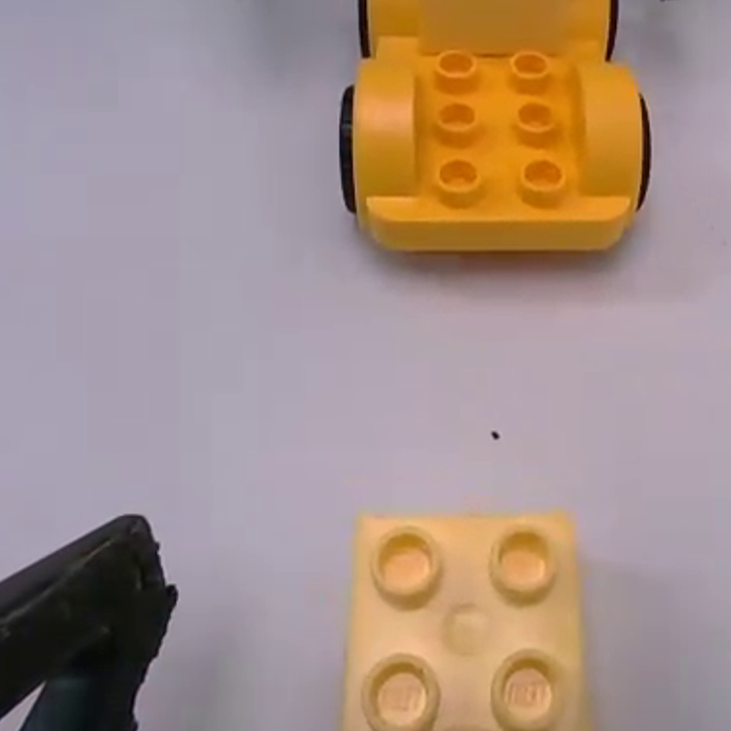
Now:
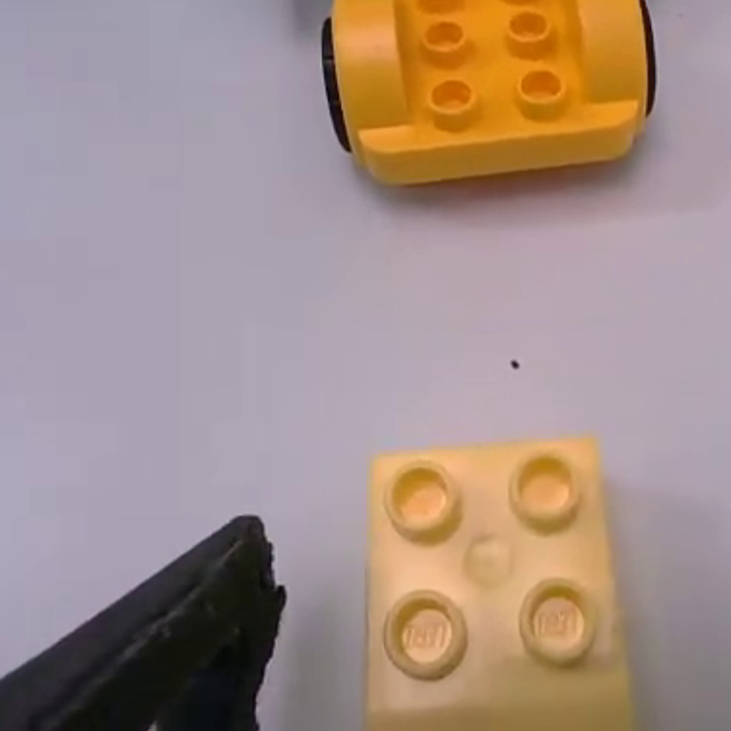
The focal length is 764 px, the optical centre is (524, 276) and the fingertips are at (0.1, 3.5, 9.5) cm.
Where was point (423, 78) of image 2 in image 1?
[434, 154]
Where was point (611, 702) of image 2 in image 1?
out of view
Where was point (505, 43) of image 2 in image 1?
[512, 130]
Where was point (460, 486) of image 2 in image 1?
[444, 554]
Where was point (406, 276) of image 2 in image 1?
[398, 340]
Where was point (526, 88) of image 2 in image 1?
[528, 175]
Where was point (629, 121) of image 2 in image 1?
[621, 215]
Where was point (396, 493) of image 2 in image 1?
[382, 556]
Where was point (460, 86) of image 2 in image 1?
[467, 166]
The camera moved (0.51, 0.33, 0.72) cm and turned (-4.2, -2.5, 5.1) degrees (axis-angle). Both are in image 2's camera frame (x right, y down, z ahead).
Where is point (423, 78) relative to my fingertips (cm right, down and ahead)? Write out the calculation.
In image 1: (434, 154)
Lens distortion: small
Without the rotation = (434, 154) rotated by (4.2, 2.5, -5.1) degrees = (454, 104)
Disparity in x = 454 − 423 = 31 px
Pixels from centre = 454 − 524 = -70 px
Depth = (focal length × move right − pixels from centre × move ahead) / disparity = (764 × 0.51 − (-70) × 0.72) / 31 = (389.64 − (-50.4)) / 31 = 440.04 / 31 = 14.2 cm
Right of the camera = (x − centre x) × depth / focal length = (423 − 524) × 14.2 / 764 = -1.9 cm
Down from the camera = (y − centre y) × depth / focal length = (78 − 276) × 14.2 / 764 = -3.7 cm
From the fingertips = (right, down, depth) − fingertips = (-1.9, -3.7, 14.2) − (0.1, 3.5, 9.5) = (-2.0, -7.2, 4.7) cm
Would closing now pinch that exact spot? no
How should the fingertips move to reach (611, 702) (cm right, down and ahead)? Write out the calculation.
In image 1: out of view, so can't triangulate
Depth ≈ 8.9 cm
Right of the camera = (x − centre x) × depth / focal length = (611 − 524) × 8.9 / 764 = 1.0 cm
Down from the camera = (y − centre y) × depth / focal length = (702 − 276) × 8.9 / 764 = 5.0 cm
From the fingertips = (right, down, depth) − fingertips = (1.0, 5.0, 8.9) − (0.1, 3.5, 9.5) = (0.9, 1.5, -0.6) cm
Would closing now pinch that exact spot? maybe
